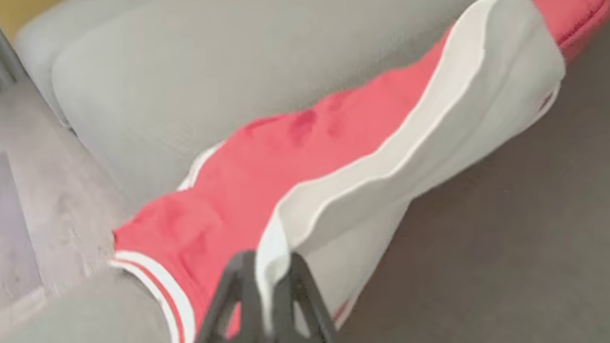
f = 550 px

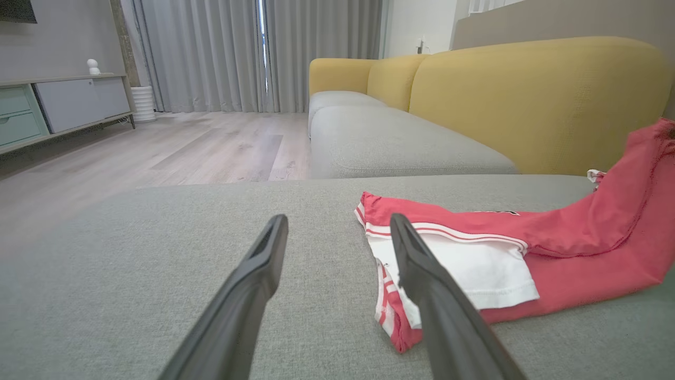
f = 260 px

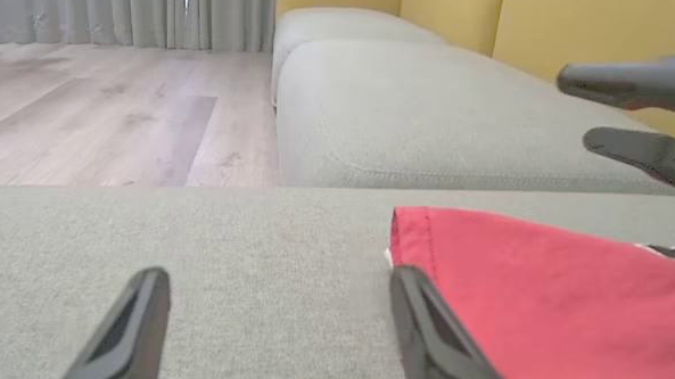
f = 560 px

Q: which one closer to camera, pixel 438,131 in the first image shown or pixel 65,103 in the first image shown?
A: Pixel 438,131 in the first image shown
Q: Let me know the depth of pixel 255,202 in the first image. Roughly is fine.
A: Around 34 cm
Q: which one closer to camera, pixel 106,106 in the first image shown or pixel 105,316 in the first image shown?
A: Pixel 105,316 in the first image shown
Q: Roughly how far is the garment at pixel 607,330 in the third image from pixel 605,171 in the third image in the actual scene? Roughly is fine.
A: Around 50 cm
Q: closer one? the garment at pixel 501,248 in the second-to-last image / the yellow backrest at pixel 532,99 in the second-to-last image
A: The garment
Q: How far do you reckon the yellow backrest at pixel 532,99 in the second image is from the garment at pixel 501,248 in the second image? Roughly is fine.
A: Around 72 cm
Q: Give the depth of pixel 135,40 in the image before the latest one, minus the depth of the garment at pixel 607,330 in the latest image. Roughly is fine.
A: 266 cm
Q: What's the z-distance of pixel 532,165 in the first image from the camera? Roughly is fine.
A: Around 28 cm
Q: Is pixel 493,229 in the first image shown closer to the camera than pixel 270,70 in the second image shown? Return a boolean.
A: True
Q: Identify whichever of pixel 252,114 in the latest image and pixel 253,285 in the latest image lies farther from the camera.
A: Pixel 252,114 in the latest image
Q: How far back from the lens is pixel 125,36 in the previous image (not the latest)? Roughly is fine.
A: Around 248 cm
